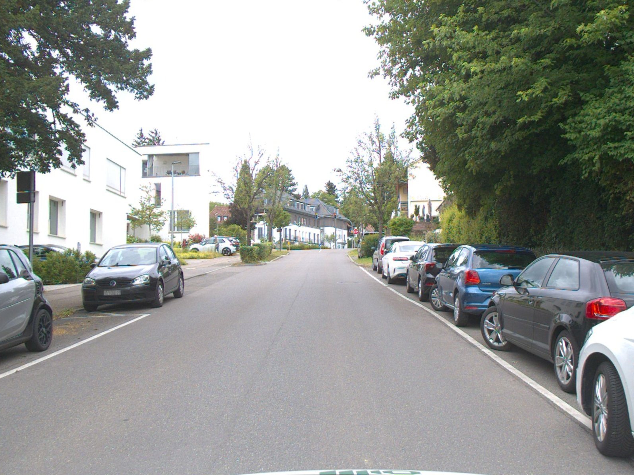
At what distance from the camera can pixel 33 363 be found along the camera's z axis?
829 centimetres

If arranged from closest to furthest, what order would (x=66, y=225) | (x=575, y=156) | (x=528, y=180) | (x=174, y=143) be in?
(x=575, y=156)
(x=528, y=180)
(x=66, y=225)
(x=174, y=143)

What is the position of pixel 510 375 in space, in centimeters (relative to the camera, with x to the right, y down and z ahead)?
(217, 147, 710)

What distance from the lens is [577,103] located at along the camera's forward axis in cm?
1306

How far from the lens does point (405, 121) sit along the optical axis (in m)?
19.3

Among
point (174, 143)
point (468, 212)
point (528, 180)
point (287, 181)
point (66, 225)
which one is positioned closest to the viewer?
point (528, 180)

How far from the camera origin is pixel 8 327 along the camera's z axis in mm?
8420

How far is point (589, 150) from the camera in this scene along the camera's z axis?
11932 mm

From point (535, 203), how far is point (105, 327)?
13.2 meters

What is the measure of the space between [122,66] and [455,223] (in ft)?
60.7

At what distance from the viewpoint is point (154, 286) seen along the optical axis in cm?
1490

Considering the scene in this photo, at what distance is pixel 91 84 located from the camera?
537 inches

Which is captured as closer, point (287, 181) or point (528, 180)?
point (528, 180)

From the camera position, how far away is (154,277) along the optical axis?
1487 centimetres

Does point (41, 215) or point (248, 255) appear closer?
point (41, 215)

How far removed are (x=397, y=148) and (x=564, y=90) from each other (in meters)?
26.0

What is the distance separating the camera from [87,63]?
12.7 m

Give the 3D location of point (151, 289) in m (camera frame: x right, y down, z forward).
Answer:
(-3.73, 1.13, 14.54)

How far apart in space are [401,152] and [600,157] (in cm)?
2674

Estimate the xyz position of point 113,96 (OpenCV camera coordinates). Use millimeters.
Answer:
(-4628, -3058, 14669)

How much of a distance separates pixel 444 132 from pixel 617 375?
14.5 meters

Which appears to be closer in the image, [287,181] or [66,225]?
[66,225]

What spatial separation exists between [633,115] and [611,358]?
7.56 meters
